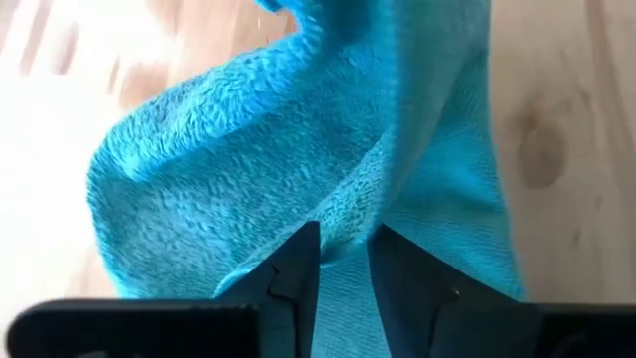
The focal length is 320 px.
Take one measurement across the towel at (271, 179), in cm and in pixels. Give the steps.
True size ≈ 17.9 cm
Opposite edges: (86, 179), (498, 179)
Size in pixels = 498 - 86 = 412 px
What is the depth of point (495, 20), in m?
0.153
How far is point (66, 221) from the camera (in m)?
0.189
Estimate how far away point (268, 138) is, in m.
0.141
